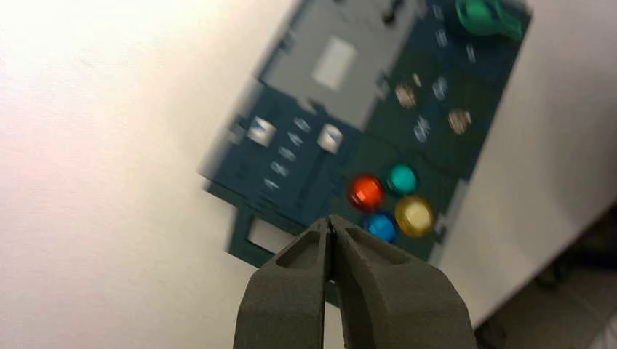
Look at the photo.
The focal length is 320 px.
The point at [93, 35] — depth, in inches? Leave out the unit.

14.8

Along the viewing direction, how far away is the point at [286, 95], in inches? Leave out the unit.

11.2

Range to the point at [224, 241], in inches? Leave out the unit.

13.5

